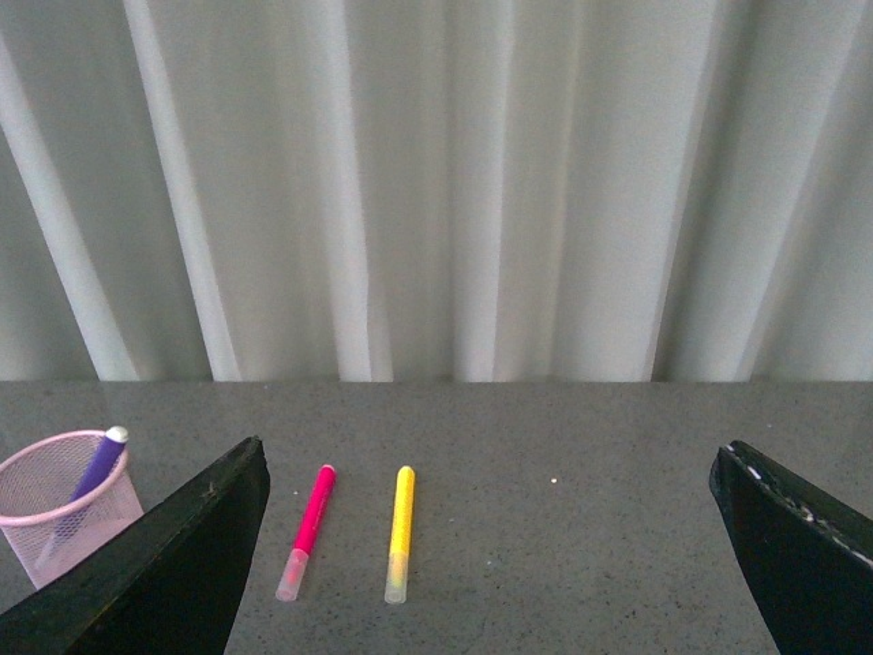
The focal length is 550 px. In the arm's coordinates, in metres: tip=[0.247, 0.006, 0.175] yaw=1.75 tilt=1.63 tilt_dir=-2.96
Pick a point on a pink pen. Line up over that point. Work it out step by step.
Pink pen: at (289, 586)
Where the gripper would land: below the picture
Offset right in the picture: about -0.126 m
Offset up in the picture: about 0.192 m
Picture right, in the arm's axes = (cos(yaw), sin(yaw)) = (cos(1.75), sin(1.75)) = (-0.178, 0.984)
Picture up, in the arm's axes = (-sin(yaw), cos(yaw)) = (-0.984, -0.178)
Move = offset right * picture right + offset up * picture up = -0.126 * (-0.178, 0.984) + 0.192 * (-0.984, -0.178) = (-0.167, -0.158) m
Goal = tip + move = (0.247, 0.006) + (-0.167, -0.158) = (0.080, -0.152) m
Distance to move = sqrt((-0.167)^2 + (-0.158)^2) = 0.230 m
Lined up to begin with (within 0.02 m)? 0.230 >= 0.02, so no
